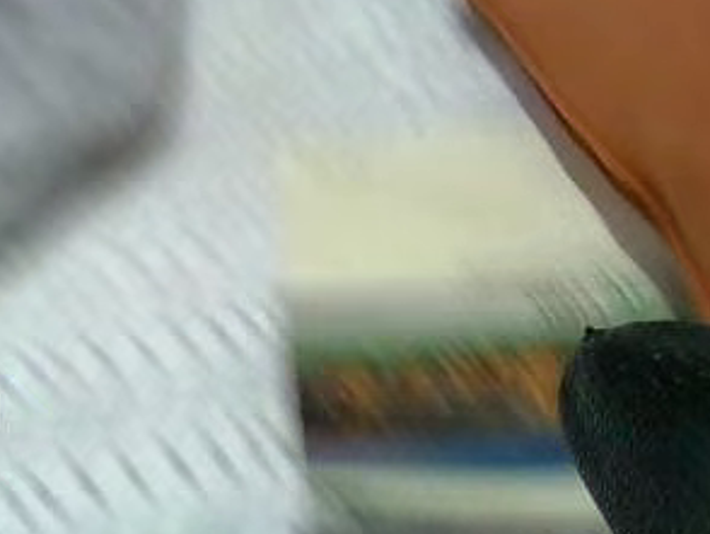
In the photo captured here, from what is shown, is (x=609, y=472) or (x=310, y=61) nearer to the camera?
(x=609, y=472)

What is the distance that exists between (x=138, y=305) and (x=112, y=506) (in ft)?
0.40

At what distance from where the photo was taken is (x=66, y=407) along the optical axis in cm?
43.8

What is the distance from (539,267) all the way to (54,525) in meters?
0.26

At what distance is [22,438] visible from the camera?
42.5 cm

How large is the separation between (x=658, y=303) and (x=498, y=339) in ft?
0.24

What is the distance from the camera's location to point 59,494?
40.3 centimetres

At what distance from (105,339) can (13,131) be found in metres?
0.16

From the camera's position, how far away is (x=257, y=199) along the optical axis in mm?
558

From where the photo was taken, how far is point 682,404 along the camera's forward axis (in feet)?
0.28

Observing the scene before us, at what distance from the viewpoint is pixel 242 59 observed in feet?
2.27

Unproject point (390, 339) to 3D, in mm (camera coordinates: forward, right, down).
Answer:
(454, 15, 33)

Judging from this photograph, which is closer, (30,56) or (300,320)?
(300,320)

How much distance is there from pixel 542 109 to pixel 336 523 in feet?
1.01

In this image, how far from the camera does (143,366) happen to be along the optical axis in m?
0.46

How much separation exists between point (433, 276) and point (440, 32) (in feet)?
0.88

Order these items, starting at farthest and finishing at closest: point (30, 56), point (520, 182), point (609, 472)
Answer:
point (30, 56) → point (520, 182) → point (609, 472)

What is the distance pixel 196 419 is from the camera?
430mm

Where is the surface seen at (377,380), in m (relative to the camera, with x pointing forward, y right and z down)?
(0.434, 0.009, 0.050)

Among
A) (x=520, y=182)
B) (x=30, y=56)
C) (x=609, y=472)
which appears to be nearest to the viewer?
(x=609, y=472)

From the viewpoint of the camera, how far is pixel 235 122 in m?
0.63

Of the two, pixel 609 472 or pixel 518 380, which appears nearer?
pixel 609 472

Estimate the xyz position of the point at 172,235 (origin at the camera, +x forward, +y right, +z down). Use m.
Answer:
(0.536, -0.102, -0.017)
